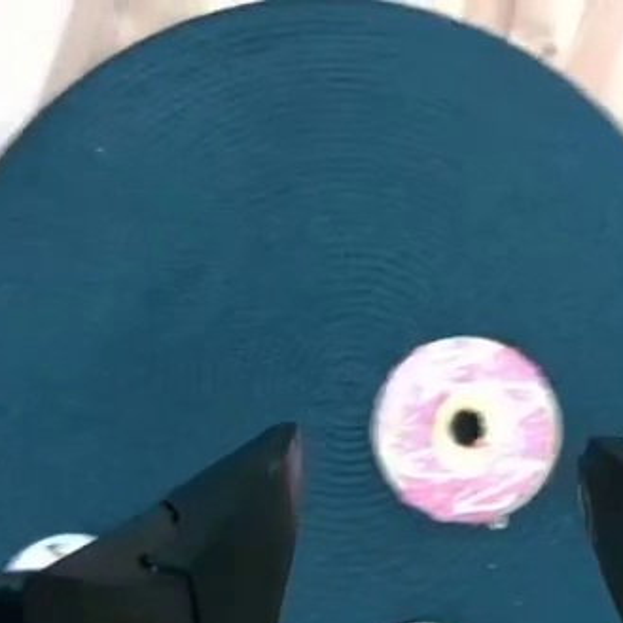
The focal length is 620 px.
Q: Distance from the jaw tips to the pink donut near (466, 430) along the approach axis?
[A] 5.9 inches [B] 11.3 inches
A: A
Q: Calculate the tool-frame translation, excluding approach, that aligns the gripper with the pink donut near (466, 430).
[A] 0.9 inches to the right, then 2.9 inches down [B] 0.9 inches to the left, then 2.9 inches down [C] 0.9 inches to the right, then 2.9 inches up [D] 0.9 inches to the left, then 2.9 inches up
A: A
